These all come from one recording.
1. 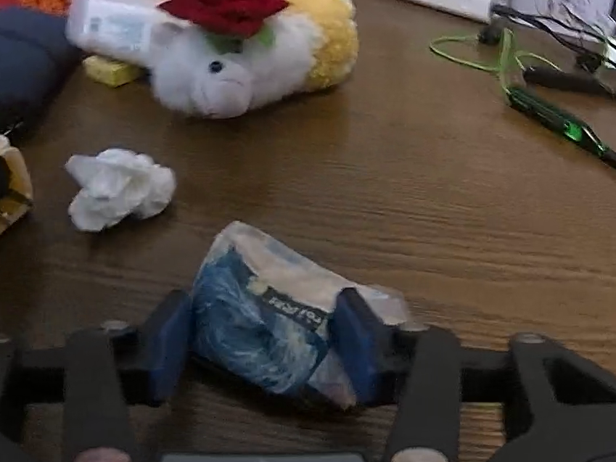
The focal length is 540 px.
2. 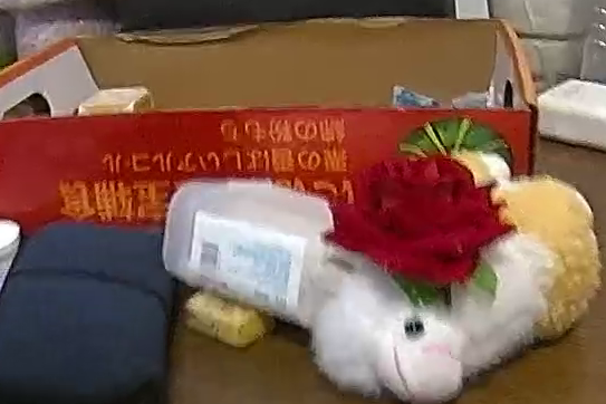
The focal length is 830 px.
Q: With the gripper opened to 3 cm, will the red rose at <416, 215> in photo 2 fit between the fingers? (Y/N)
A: N.
